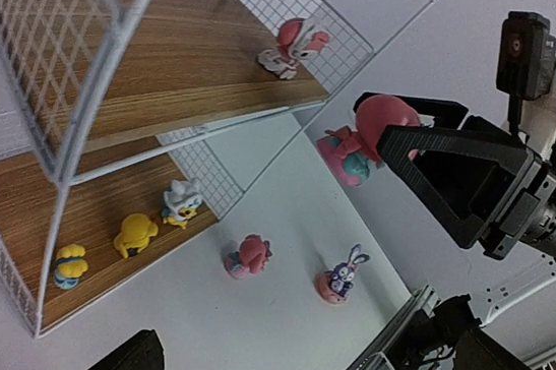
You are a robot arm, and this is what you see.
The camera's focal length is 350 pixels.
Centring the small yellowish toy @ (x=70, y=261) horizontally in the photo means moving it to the right.
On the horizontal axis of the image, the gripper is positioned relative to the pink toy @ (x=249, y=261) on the right.
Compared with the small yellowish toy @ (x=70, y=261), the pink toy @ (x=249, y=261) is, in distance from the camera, farther.
